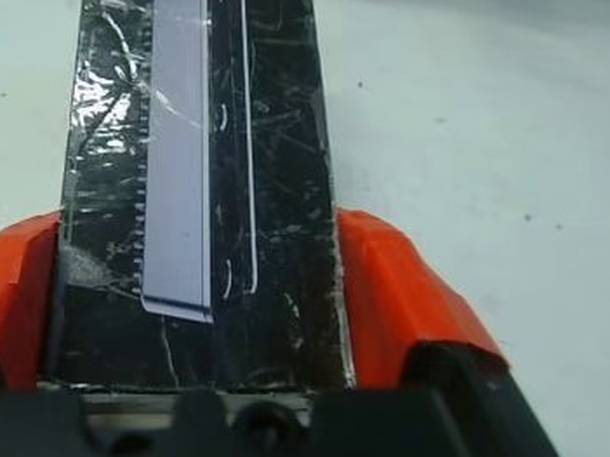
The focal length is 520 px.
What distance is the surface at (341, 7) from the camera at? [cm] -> approximately 25.4 centimeters
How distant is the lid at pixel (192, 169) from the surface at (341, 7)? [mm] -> approximately 169 millimeters
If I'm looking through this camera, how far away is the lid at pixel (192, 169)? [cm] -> approximately 11.4 centimeters
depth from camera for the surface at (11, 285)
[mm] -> approximately 80 millimeters
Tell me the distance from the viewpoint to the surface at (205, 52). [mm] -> approximately 130 millimeters
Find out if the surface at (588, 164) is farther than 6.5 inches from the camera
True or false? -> true
